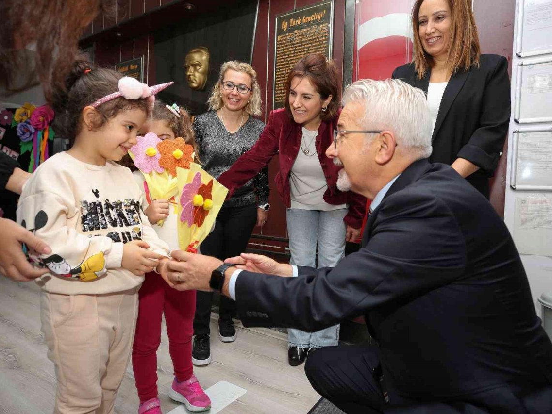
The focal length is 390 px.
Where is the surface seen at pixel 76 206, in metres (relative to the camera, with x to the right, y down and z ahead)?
(-0.56, 0.00, 1.12)

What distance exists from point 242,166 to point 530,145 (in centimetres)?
154

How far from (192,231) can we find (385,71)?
1.94m

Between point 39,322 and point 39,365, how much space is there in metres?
0.77

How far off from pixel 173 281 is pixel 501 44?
2.23 meters

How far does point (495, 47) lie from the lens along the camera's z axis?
2.26 metres

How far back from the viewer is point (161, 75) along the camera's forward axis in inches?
164

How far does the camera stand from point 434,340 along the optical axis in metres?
1.01

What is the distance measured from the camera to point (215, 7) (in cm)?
359

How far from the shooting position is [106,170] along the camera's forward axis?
1.24m

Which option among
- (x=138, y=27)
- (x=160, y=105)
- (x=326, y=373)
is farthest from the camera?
(x=138, y=27)

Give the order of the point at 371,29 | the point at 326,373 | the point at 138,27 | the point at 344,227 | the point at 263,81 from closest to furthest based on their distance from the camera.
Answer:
the point at 326,373, the point at 344,227, the point at 371,29, the point at 263,81, the point at 138,27

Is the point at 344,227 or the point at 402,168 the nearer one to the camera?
the point at 402,168

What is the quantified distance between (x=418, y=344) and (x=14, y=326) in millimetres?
2770

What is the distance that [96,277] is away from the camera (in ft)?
3.64

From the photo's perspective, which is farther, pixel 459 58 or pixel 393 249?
pixel 459 58

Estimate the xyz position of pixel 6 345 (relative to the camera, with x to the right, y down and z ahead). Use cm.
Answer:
(-163, 84, 240)

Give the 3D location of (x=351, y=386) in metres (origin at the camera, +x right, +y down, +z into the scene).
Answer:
(0.25, 0.60, 1.31)

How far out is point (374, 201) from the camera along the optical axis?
1253mm

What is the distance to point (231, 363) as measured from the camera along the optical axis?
219 cm

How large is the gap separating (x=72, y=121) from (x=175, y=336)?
950 millimetres

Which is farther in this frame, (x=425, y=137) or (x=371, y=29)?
(x=371, y=29)

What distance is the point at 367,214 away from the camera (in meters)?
2.11
